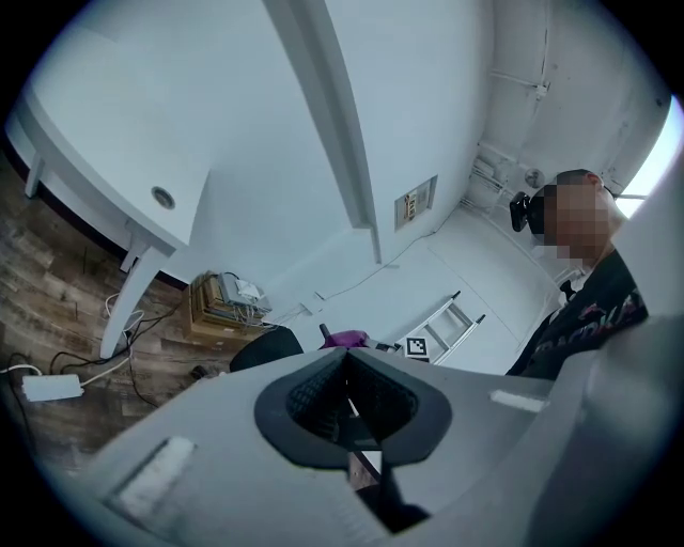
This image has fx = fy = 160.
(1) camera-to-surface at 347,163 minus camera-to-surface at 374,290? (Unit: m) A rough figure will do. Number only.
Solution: -0.9
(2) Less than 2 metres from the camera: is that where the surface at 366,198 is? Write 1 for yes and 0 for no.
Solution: 1
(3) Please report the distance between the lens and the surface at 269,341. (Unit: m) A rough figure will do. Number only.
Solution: 0.7
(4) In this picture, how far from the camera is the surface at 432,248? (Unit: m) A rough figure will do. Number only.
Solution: 1.8
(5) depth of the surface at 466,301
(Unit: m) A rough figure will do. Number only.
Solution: 1.5
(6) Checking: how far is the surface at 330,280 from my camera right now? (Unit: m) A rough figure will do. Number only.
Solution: 1.6
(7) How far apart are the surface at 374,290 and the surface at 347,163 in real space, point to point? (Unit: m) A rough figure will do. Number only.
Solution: 1.3
